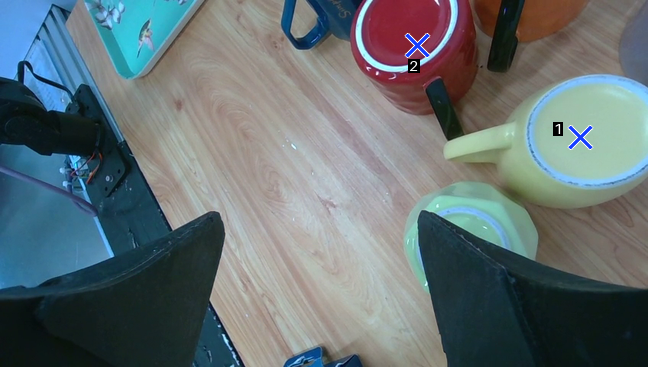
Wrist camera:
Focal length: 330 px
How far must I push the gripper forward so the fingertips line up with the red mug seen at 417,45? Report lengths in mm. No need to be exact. approx. 127 millimetres
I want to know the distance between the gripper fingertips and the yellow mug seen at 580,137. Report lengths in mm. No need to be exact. approx. 142 millimetres
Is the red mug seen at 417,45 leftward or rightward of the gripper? right
